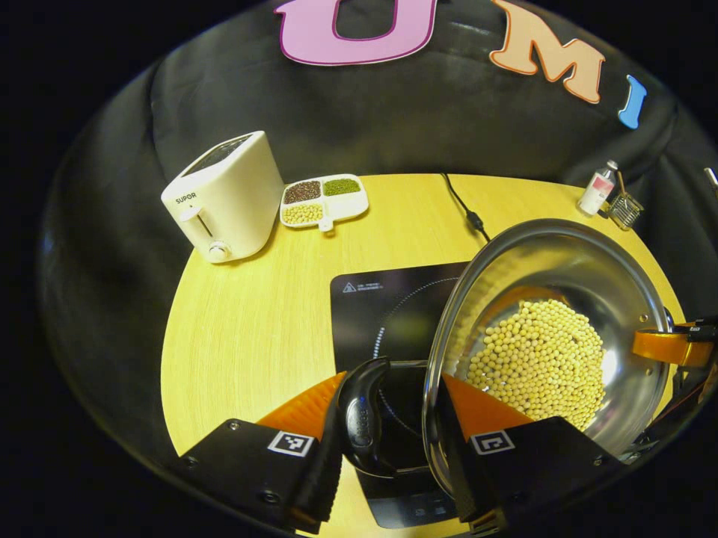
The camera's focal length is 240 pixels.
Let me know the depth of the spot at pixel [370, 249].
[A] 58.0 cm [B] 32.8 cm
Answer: [B]
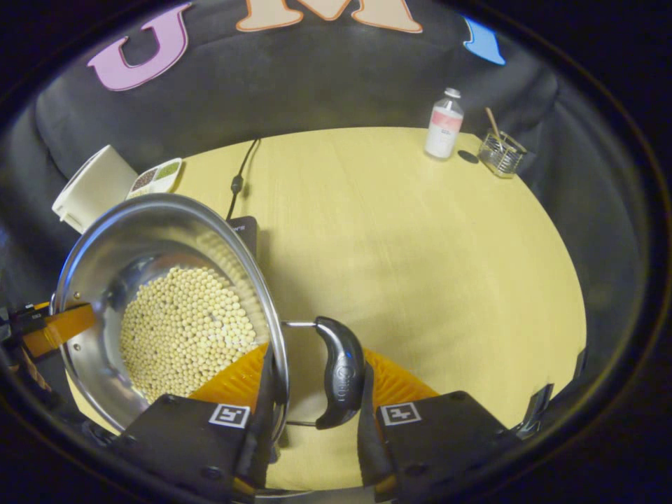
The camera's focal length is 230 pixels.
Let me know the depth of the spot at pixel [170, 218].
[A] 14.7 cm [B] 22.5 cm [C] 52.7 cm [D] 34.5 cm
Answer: [A]
